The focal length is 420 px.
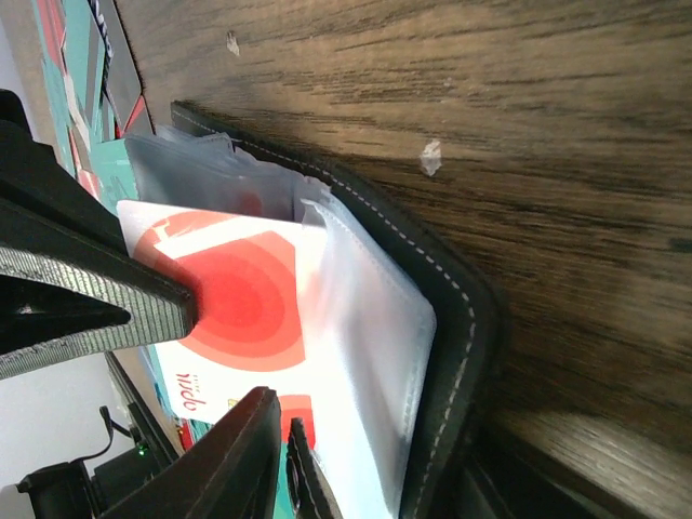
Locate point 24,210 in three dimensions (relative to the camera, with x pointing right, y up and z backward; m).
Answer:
(-0.079, 0.012, -0.104)

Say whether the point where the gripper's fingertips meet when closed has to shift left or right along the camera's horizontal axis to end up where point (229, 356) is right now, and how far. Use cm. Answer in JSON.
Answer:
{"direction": "left", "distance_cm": 3.5}

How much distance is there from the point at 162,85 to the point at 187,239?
0.097m

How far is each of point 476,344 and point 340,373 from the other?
1.68 inches

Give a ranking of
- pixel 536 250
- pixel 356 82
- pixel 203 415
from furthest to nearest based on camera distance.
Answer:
1. pixel 203 415
2. pixel 356 82
3. pixel 536 250

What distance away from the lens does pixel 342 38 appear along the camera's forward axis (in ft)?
0.283

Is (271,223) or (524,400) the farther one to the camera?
(271,223)

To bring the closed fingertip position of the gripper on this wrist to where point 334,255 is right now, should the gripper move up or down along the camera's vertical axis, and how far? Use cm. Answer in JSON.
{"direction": "up", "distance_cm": 3.5}

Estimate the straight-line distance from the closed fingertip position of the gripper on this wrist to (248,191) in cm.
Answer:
5.9

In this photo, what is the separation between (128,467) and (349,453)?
1.598 ft

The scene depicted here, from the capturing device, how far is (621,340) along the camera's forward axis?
0.199 feet

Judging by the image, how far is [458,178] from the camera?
0.074 metres

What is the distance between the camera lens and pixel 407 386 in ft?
0.234

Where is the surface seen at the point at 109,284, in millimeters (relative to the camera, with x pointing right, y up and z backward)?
(-59, -6, -106)

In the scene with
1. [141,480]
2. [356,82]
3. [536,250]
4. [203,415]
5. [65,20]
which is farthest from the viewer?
[141,480]

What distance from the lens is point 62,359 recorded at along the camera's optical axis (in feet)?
0.394

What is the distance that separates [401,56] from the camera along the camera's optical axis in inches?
3.00

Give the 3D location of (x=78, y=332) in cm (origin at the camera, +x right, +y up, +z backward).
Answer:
(-7.4, -2.0, -11.6)

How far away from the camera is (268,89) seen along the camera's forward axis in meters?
0.112

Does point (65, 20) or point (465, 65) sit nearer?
point (465, 65)

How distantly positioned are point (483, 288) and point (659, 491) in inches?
1.55

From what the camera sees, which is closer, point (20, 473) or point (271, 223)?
point (271, 223)

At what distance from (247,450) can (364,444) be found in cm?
3.3

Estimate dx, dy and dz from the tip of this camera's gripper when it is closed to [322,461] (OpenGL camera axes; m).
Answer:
(-0.008, -0.026, -0.030)

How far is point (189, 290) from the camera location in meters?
0.113

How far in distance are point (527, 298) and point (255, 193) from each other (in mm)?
69

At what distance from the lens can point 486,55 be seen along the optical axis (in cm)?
6.4
